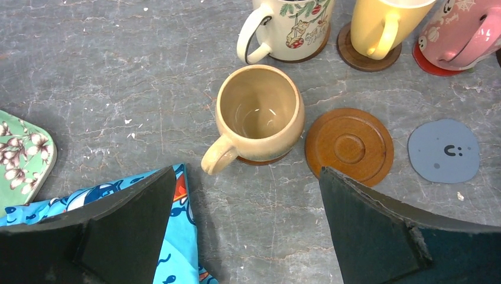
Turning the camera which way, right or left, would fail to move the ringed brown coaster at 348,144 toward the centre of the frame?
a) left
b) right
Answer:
a
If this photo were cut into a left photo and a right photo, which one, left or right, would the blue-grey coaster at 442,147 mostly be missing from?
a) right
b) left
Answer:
b
